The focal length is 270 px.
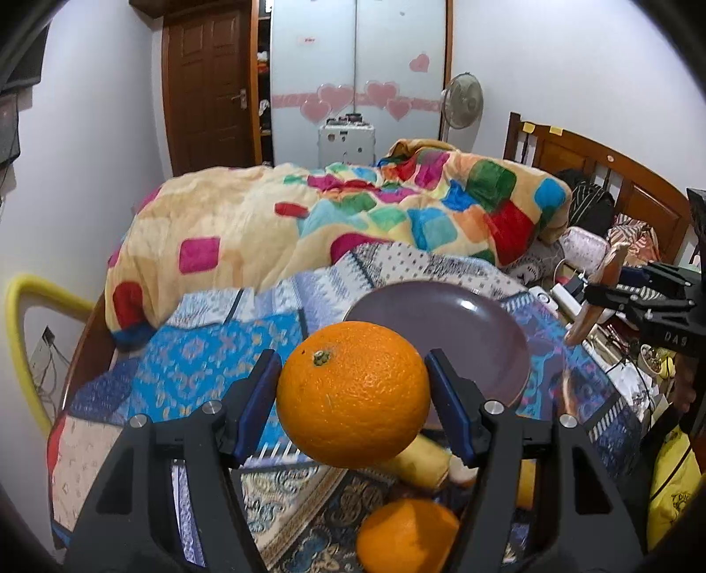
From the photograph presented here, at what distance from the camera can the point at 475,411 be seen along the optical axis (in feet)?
0.24

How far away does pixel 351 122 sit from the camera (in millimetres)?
1559

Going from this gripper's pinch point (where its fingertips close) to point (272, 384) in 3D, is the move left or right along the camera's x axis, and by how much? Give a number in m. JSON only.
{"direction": "left", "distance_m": 0.032}

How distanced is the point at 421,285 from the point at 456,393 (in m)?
0.25

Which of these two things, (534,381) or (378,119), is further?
(378,119)

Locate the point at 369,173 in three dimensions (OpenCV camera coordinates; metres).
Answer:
(0.064, -0.444, 1.017)

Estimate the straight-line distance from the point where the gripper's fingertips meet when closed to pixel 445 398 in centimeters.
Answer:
5.5

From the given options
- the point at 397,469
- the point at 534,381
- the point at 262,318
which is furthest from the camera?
the point at 262,318

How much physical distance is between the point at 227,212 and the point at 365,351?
1.977ft

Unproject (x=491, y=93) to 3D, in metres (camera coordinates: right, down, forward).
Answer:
(0.954, -1.328, 1.352)

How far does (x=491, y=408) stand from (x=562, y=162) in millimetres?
1586

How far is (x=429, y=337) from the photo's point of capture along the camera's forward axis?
273mm

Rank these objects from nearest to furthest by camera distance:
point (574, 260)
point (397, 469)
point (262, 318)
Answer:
point (397, 469) → point (262, 318) → point (574, 260)

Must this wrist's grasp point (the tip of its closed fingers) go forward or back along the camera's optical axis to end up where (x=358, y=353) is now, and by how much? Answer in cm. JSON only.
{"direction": "back", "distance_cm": 3.3}

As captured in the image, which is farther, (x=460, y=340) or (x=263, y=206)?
(x=263, y=206)

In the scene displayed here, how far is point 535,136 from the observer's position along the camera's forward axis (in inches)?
44.87

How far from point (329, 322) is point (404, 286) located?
10.1 centimetres

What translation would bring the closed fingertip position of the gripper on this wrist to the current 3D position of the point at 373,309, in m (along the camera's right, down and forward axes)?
(0.022, -0.008, 0.166)

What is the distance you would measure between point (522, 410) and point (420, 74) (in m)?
2.31

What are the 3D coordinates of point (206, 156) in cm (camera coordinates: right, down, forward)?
(-138.2, -120.2, 206.4)

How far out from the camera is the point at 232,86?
1748 mm

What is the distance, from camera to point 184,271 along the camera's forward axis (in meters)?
0.46

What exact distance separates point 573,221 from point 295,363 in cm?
117.4

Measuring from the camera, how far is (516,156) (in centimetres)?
134.4

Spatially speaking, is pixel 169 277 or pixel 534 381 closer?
pixel 534 381

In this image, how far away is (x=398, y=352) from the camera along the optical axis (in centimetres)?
10.0

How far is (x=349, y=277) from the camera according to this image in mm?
432
